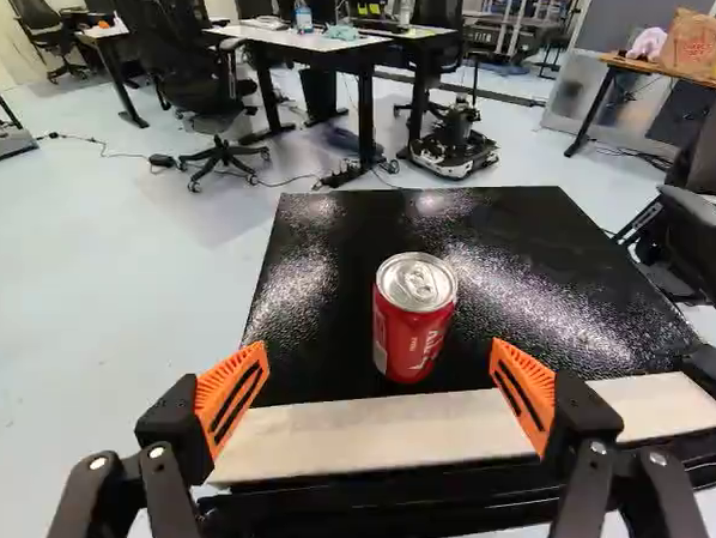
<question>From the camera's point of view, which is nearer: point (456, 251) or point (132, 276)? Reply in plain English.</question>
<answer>In the depth comparison of point (456, 251) and point (132, 276), the closer one is point (456, 251).</answer>
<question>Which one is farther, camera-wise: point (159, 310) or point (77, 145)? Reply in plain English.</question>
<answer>For point (159, 310) versus point (77, 145), the deeper object is point (77, 145).</answer>
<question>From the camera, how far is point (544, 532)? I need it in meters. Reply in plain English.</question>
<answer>Point (544, 532) sits 0.71 meters from the camera.</answer>
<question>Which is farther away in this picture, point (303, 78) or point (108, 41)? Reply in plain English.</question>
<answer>Of point (303, 78) and point (108, 41), the one sitting further away is point (303, 78).</answer>
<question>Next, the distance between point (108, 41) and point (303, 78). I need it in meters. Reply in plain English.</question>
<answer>The segment joining point (108, 41) and point (303, 78) has a length of 1.50 meters.</answer>
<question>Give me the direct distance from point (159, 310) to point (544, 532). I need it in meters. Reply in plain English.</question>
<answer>A straight line from point (159, 310) to point (544, 532) would be 1.64 meters long.</answer>
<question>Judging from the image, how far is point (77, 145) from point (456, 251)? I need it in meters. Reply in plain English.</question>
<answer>A string stretched from point (77, 145) to point (456, 251) would measure 3.74 meters.</answer>
